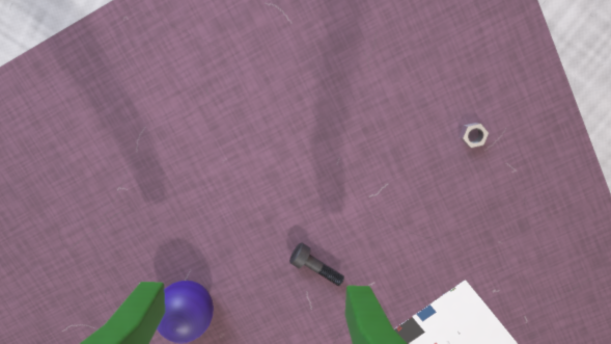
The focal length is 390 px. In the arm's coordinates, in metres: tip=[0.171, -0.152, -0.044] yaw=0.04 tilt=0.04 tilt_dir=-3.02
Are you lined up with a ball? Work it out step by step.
Ball: at (186, 312)
Where the gripper would land: (263, 258)
Error right in the picture ≈ -0.032 m
Error up in the picture ≈ -0.015 m
Picture right, in the arm's axes = (cos(yaw), sin(yaw)) = (cos(0.04), sin(0.04)) = (0.999, 0.040)
Picture up, in the arm's axes = (-sin(yaw), cos(yaw)) = (-0.040, 0.999)
Move = error right × picture right + error up × picture up = -0.032 × (0.999, 0.040) + (-0.015) × (-0.040, 0.999) = (-0.031, -0.016) m
Goal = tip + move = (0.171, -0.152) + (-0.031, -0.016) = (0.140, -0.168) m
Length of the move = √((-0.031)² + (-0.016)²) = 0.035 m
Lined up (within 0.02 m)? 0.035 ≥ 0.02, so no
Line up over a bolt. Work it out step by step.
Bolt: at (314, 263)
Where the gripper would land: (263, 258)
Error right in the picture ≈ 0.025 m
Error up in the picture ≈ 0.002 m
Picture right, in the arm's axes = (cos(yaw), sin(yaw)) = (cos(0.04), sin(0.04)) = (0.999, 0.040)
Picture up, in the arm's axes = (-sin(yaw), cos(yaw)) = (-0.040, 0.999)
Move = error right × picture right + error up × picture up = 0.025 × (0.999, 0.040) + 0.002 × (-0.040, 0.999) = (0.025, 0.003) m
Goal = tip + move = (0.171, -0.152) + (0.025, 0.003) = (0.196, -0.149) m
Length of the move = √(0.025² + 0.003²) = 0.025 m
Lined up already (within 0.02 m)? 0.025 ≥ 0.02, so no
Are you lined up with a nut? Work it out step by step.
Nut: at (480, 137)
Where the gripper would land: (263, 258)
Error right in the picture ≈ 0.098 m
Error up in the picture ≈ 0.063 m
Picture right, in the arm's axes = (cos(yaw), sin(yaw)) = (cos(0.04), sin(0.04)) = (0.999, 0.040)
Picture up, in the arm's axes = (-sin(yaw), cos(yaw)) = (-0.040, 0.999)
Move = error right × picture right + error up × picture up = 0.098 × (0.999, 0.040) + 0.063 × (-0.040, 0.999) = (0.095, 0.067) m
Goal = tip + move = (0.171, -0.152) + (0.095, 0.067) = (0.266, -0.085) m
Length of the move = √(0.095² + 0.067²) = 0.116 m
Lined up (within 0.02 m)? 0.116 ≥ 0.02, so no
